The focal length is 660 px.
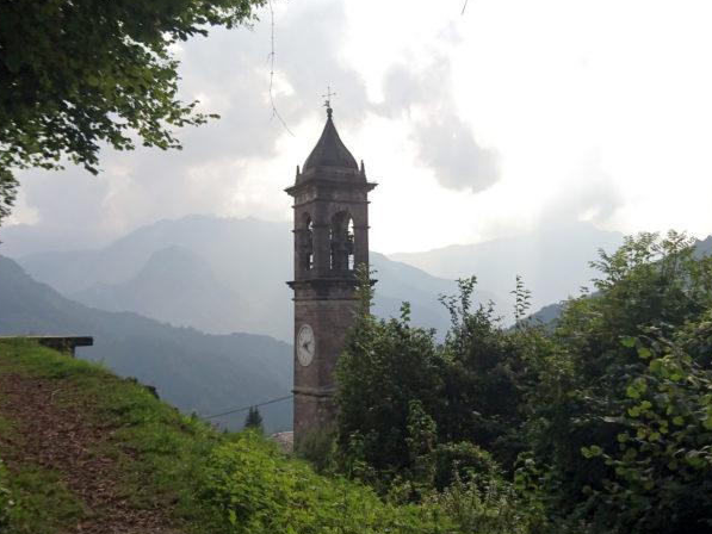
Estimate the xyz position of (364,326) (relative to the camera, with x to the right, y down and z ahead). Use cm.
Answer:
(23, 150, 1659)

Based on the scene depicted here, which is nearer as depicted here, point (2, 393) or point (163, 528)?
point (163, 528)

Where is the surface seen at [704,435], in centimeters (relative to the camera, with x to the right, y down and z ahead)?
(272, 132, 504)

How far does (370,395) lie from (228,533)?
28.3 feet

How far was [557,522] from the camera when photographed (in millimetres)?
8018

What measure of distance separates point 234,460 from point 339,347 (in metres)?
19.8

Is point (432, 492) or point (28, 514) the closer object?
point (28, 514)

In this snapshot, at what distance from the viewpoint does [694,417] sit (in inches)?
206

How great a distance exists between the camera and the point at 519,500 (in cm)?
918

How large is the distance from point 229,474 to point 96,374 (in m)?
7.19

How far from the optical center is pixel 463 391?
1470 centimetres

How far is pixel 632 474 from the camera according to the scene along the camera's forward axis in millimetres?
5530

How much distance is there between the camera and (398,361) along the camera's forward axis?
1504cm

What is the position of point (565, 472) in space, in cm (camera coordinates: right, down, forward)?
(294, 288, 908)

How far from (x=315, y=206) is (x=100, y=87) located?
22354 millimetres

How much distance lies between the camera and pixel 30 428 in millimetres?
10053

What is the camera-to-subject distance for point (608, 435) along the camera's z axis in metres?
8.63

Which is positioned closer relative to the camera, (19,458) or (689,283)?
(19,458)

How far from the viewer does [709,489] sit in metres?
6.42

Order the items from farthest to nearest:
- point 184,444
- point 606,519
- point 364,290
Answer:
point 364,290
point 184,444
point 606,519

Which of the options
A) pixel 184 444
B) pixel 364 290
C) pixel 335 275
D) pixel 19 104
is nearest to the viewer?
pixel 19 104

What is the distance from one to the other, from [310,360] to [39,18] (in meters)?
24.9

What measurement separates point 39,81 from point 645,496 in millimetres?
7395
